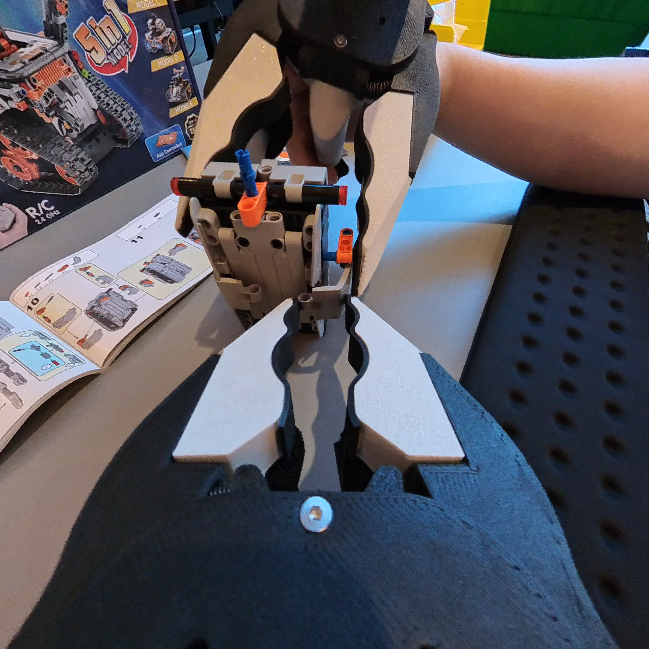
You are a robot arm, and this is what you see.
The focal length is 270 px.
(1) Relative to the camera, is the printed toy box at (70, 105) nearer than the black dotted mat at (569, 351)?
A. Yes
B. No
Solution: B
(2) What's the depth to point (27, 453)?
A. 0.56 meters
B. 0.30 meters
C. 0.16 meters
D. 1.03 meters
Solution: C
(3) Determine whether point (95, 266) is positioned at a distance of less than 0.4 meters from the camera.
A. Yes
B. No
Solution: A
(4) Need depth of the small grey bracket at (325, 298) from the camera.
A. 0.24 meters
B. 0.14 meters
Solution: B
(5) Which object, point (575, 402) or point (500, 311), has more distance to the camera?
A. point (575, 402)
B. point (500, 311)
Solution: B
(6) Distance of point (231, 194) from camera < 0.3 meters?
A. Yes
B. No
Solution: A
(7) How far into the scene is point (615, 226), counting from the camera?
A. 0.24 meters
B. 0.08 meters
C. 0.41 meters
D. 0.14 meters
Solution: A
